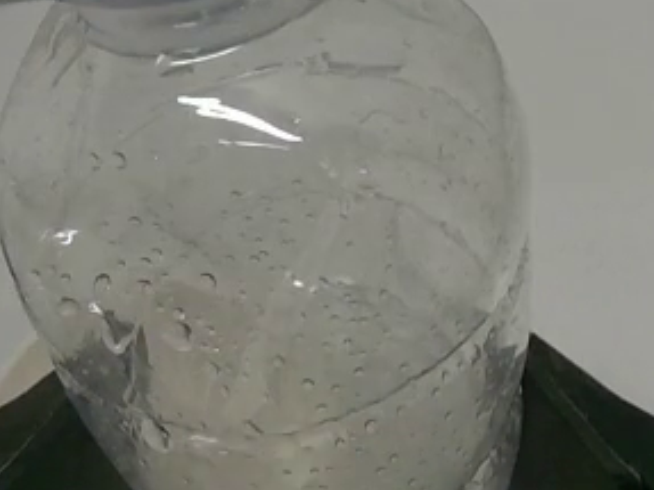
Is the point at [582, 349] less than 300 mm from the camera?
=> No.
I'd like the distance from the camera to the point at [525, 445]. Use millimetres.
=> Somewhere near 120 mm.
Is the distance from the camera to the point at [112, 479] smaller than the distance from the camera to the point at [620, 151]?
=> Yes.
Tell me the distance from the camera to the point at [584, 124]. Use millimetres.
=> Looks like 572 mm.
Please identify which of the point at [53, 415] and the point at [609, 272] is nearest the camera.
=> The closer one is the point at [53, 415].
